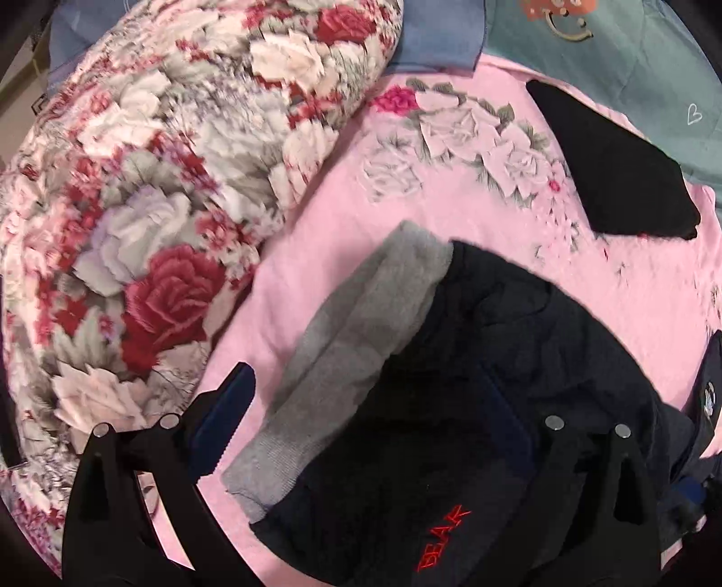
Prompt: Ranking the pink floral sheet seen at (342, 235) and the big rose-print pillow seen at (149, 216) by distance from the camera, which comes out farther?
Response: The pink floral sheet is more distant.

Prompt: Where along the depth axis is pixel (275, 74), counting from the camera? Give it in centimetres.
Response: About 15 cm.

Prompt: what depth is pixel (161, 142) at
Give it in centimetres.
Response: It's 12 cm away.

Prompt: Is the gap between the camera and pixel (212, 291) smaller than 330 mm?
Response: yes

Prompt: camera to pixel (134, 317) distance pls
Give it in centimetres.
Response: The camera is 11 cm from pixel (134, 317).

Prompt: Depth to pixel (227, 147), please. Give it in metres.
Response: 0.14 m from the camera.

